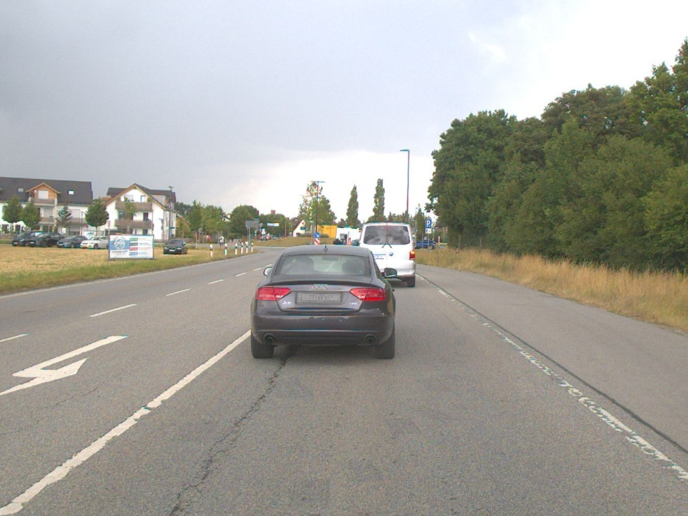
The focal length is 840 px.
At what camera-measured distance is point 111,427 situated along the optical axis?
6874 mm

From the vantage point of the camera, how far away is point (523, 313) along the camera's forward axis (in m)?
17.8

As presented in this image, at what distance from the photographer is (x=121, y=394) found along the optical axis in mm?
8343

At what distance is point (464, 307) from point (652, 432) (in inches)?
476

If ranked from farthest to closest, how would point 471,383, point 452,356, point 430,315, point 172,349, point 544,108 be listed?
point 544,108, point 430,315, point 172,349, point 452,356, point 471,383

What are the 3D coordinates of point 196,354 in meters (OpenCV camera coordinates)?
(-1.93, 1.20, 11.20)

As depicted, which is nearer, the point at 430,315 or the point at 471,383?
the point at 471,383

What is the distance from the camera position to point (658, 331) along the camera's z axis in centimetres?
1516

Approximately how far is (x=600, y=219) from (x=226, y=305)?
80.4 ft

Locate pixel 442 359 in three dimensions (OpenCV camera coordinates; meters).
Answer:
(1.26, 1.23, 10.71)

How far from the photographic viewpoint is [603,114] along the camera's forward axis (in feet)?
202

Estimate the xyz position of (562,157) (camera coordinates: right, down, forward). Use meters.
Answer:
(11.24, -4.91, 42.55)

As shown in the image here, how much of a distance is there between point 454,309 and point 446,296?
4362 millimetres

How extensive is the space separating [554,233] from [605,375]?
110 feet

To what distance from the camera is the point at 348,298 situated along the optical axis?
32.3ft

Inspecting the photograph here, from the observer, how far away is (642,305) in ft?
65.0

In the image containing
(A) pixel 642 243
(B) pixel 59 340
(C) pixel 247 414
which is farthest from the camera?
(A) pixel 642 243

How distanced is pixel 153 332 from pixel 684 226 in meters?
21.1

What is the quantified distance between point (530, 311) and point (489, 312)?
4.84 feet

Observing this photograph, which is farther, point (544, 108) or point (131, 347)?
point (544, 108)

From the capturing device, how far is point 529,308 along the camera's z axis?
19.4 metres

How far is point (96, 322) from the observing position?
15646 millimetres

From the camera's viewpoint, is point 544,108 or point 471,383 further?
point 544,108
